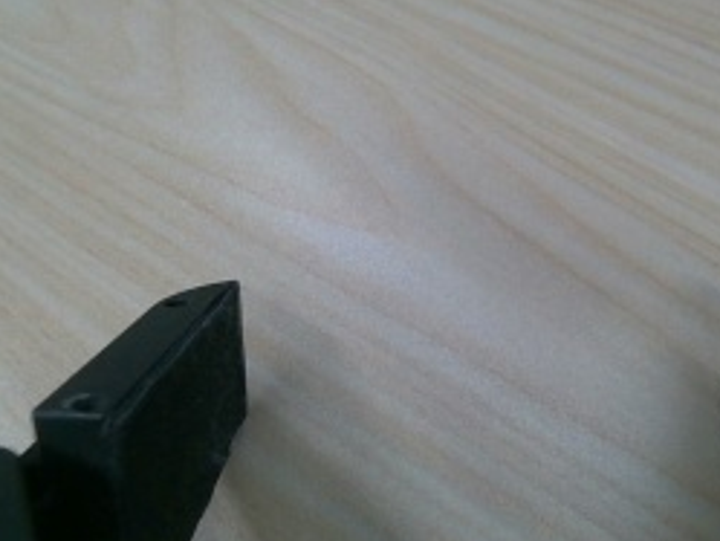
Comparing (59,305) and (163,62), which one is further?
(163,62)

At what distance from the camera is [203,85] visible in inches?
5.68

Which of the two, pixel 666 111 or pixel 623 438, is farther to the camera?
pixel 666 111

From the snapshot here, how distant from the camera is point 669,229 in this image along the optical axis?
4.54 inches

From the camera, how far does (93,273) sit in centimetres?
12.3

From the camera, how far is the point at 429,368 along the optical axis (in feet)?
0.352

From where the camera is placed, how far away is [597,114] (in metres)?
0.130

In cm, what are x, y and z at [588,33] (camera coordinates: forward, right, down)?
(14.2, 5.3, -5.6)

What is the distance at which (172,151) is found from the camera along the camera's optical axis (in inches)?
5.35

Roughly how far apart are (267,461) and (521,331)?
1.89 inches

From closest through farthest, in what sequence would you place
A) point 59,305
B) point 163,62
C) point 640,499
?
1. point 640,499
2. point 59,305
3. point 163,62

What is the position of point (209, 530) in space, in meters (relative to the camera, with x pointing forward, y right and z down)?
(0.099, -0.023, 0.040)

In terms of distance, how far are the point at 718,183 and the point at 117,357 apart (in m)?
0.113

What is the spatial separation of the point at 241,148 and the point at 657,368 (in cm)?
9.2

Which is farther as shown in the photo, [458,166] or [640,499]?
[458,166]

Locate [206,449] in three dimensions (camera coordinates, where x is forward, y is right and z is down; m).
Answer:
(0.077, -0.018, 0.021)

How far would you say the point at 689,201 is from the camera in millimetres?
118

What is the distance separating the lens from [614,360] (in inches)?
4.12

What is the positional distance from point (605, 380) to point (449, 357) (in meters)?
0.027

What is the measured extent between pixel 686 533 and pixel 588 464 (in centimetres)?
1.7

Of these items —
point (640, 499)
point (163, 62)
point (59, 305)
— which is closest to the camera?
point (640, 499)

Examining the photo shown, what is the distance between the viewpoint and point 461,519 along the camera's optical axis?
0.313ft

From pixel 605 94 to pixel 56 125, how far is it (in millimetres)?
120
